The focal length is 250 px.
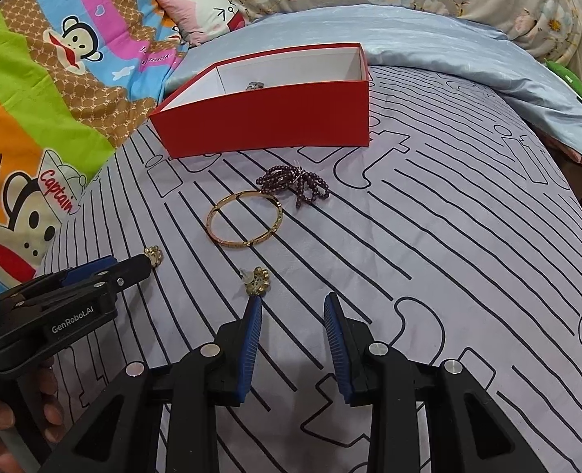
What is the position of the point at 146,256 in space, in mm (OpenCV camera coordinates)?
(-108, 15, 168)

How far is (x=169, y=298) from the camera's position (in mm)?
163

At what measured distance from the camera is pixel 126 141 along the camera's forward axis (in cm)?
35.9

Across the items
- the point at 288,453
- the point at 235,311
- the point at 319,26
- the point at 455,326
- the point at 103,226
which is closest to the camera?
the point at 288,453

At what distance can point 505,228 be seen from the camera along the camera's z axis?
0.14m

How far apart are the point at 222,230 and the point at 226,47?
621mm

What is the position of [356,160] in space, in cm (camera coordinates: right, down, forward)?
(5.7, -6.6, 20.8)

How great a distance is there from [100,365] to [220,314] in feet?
0.38

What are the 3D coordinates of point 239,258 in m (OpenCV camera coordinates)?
(-0.035, 0.015, 0.173)

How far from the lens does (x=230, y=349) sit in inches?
3.14

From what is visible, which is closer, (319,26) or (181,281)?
(181,281)

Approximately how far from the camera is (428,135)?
215 mm

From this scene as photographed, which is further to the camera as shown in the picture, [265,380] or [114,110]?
[114,110]

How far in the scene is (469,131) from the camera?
8.24 inches

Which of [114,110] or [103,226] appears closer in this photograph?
[103,226]

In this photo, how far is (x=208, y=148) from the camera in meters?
0.25

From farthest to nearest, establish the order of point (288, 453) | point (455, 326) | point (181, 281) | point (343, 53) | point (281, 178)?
point (343, 53)
point (281, 178)
point (181, 281)
point (455, 326)
point (288, 453)

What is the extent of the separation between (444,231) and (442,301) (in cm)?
5.2

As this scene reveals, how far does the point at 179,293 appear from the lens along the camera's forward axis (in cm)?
16.4

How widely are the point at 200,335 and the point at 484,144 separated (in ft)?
1.01

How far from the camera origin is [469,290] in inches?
4.94

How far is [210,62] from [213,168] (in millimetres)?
384
